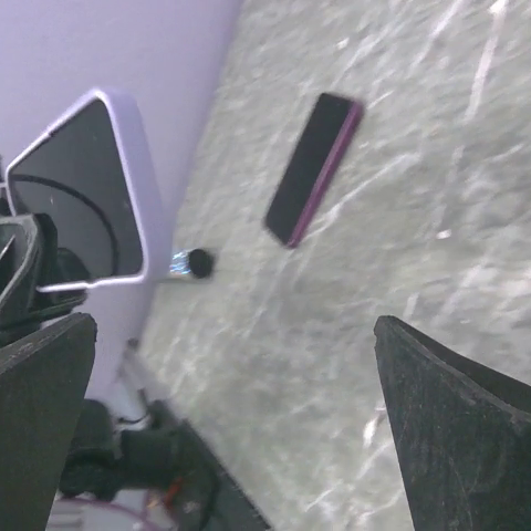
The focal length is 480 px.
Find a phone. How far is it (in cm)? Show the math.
Position in the image: (326, 133)
Edge pixels: (278, 239), (344, 98)
Apparent span = √((344 − 278)² + (239 − 98)²) = 156 px
True span ≈ 14.3 cm
Depth = focal length × true span ÷ apparent span = 480 × 14.3 ÷ 156 = 44.0 cm
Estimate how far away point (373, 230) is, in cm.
37.0
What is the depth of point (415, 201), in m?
0.342
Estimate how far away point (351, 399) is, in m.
0.346
